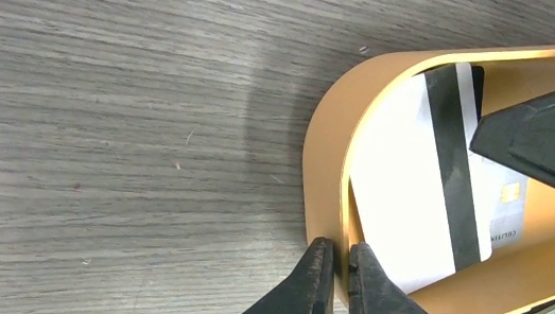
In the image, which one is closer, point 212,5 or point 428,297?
point 212,5

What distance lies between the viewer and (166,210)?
16.0 centimetres

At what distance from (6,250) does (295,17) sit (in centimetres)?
11.6

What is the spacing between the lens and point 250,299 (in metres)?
0.177

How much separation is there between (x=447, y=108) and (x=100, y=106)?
122mm

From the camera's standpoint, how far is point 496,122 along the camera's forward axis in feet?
0.451

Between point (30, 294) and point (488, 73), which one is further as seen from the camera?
point (488, 73)

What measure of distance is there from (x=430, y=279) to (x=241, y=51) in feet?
0.405

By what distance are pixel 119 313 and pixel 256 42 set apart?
0.103 metres

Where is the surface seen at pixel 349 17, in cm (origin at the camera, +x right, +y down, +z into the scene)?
(2.6, -4.9, 16.4)

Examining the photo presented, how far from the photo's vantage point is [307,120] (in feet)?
0.550

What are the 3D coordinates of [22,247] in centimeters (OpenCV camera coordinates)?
(-7.7, 2.8, 15.0)

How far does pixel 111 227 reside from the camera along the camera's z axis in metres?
0.156

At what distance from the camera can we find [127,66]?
0.147 m

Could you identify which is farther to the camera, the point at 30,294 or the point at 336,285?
the point at 30,294

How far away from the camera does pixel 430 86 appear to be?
171 millimetres

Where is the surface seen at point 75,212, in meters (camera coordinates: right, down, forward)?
(-0.062, 0.018, 0.152)

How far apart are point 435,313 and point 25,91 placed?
16.2 centimetres

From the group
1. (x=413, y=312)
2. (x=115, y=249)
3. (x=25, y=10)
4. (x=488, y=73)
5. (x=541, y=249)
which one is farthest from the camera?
(x=541, y=249)

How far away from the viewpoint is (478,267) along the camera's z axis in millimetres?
203

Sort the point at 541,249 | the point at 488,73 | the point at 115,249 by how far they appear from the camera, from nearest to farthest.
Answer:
the point at 115,249 → the point at 488,73 → the point at 541,249

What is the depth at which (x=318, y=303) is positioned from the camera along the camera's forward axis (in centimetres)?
9.0

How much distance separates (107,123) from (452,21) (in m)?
0.130
